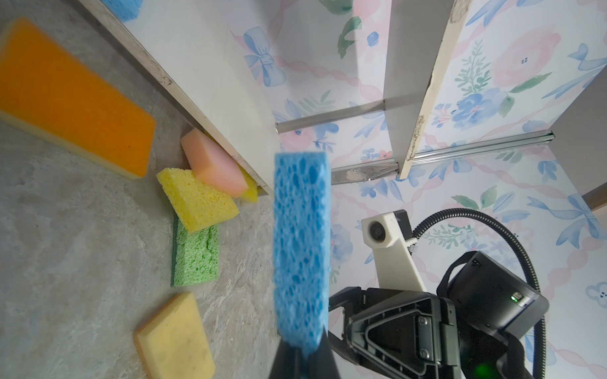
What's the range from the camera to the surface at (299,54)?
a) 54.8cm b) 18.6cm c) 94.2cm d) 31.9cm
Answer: a)
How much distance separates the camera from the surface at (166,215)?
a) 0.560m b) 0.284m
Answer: b)
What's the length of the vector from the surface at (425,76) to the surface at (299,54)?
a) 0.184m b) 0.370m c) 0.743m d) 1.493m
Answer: b)
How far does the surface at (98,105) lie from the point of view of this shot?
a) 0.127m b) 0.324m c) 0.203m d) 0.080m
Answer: c)
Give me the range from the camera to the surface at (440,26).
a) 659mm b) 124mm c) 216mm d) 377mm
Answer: c)
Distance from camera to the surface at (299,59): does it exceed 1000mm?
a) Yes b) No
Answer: b)
